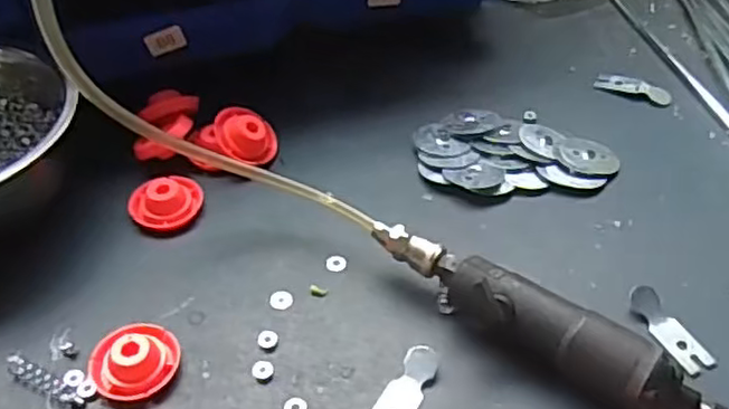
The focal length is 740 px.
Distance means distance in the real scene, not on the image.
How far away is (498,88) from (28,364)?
427 millimetres

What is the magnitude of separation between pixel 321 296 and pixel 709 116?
360mm

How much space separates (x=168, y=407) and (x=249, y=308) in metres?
0.080

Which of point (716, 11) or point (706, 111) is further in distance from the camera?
point (716, 11)

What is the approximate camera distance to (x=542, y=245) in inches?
20.15

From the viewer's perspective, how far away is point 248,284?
0.492 metres

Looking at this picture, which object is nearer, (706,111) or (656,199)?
(656,199)

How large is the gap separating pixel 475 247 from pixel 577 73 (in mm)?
239

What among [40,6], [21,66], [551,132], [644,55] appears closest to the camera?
[40,6]

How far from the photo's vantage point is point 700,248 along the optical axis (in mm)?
507

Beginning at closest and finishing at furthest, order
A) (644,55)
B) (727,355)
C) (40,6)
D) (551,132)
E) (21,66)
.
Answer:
(40,6) → (727,355) → (21,66) → (551,132) → (644,55)

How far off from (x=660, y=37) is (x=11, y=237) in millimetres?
577

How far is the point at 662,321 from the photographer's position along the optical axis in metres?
0.459

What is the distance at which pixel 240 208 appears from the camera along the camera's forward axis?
53.3cm

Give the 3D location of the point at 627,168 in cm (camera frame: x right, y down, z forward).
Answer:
(20.3, -2.8, 56.6)

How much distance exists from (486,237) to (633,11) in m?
0.347

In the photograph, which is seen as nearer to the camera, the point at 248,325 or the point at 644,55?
the point at 248,325

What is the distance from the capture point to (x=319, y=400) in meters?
0.427

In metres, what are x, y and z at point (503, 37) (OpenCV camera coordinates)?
(0.132, -0.158, 0.700)

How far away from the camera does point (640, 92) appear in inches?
24.81

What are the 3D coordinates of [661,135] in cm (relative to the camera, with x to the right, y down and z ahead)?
(24.0, -5.5, 59.4)

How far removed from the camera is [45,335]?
0.459 m

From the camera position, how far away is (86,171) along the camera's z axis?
0.539 meters
